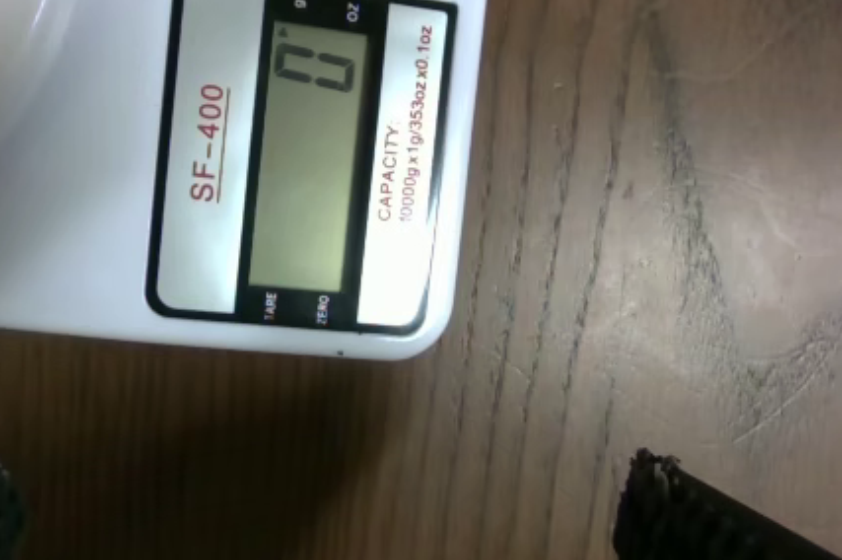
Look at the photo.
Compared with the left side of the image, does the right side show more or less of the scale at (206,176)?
less

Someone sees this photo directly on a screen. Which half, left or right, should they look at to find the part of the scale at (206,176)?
left

